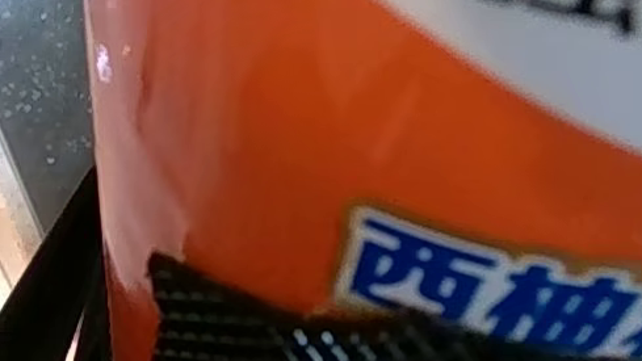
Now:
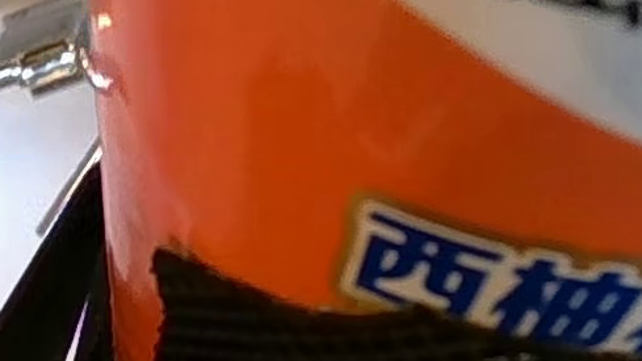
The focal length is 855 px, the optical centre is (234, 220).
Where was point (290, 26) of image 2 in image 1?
moved
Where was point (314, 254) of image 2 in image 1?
moved
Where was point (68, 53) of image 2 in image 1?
out of view
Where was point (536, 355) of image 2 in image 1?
on the gripper
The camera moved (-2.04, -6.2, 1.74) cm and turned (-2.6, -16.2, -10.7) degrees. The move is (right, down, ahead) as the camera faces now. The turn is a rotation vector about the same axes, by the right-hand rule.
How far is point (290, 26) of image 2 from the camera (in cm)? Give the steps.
In image 1: it moved, so can't triangulate
Depth by eye ≈ 5.3 cm
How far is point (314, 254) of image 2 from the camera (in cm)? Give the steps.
In image 1: it moved, so can't triangulate
Depth by eye ≈ 6.1 cm
